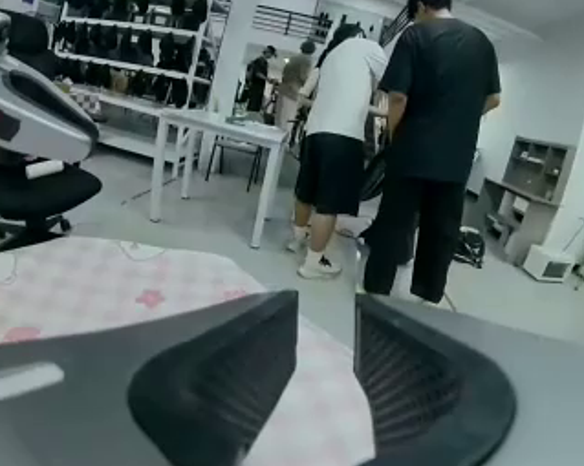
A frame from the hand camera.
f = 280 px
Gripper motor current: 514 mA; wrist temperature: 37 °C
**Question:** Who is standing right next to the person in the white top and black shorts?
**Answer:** A person dressed in black

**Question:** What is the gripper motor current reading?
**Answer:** The gripper motor current is 514 mA.

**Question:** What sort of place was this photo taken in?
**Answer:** It was taken indoors, in a bright room like a workshop or lab.

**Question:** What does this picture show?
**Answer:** A gripper's two dark jaws are in the foreground, with several people standing in a bright workshop-like room beyond them.

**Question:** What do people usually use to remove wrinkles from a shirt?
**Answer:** A clothes iron

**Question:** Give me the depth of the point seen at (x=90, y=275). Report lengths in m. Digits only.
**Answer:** 0.33

